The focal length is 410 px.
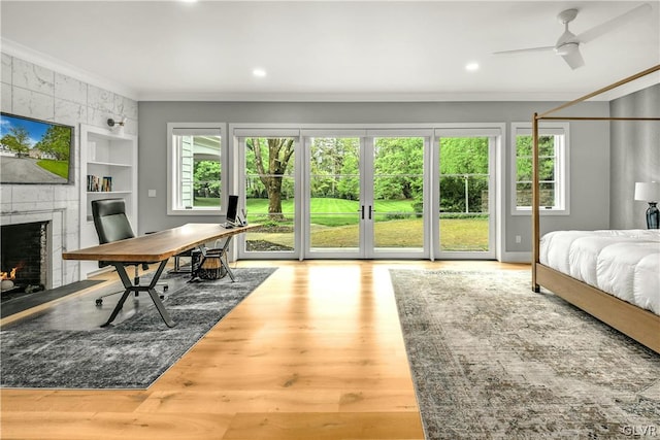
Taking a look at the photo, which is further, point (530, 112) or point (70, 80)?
point (530, 112)

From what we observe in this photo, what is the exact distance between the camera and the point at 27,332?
3041 mm

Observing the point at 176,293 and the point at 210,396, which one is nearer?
the point at 210,396

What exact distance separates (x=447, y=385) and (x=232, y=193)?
16.1ft

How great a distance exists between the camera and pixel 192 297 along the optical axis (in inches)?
159

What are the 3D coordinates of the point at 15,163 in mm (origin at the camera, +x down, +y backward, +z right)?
(-560, -4004, -3103)

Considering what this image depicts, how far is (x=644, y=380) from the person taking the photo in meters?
2.19

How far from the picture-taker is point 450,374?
7.50 feet

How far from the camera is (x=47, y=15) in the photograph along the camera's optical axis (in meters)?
3.52

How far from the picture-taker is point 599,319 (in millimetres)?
3174

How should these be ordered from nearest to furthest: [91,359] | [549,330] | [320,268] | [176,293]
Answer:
[91,359]
[549,330]
[176,293]
[320,268]

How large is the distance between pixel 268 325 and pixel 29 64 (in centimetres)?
382

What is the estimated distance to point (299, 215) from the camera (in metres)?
6.45

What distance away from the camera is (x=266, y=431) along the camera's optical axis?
1.75 m

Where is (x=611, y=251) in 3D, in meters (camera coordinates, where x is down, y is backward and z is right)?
(0.24, -2.99, 2.07)

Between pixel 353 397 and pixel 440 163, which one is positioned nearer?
pixel 353 397

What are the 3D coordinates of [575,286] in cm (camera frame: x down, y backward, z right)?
(56, -337, 204)

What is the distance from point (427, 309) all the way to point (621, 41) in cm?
336

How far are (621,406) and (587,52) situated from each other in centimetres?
392

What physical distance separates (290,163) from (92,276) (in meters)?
3.19

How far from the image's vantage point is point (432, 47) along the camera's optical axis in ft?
13.8

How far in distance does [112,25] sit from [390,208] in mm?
4347

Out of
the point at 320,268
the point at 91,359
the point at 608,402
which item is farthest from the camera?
the point at 320,268
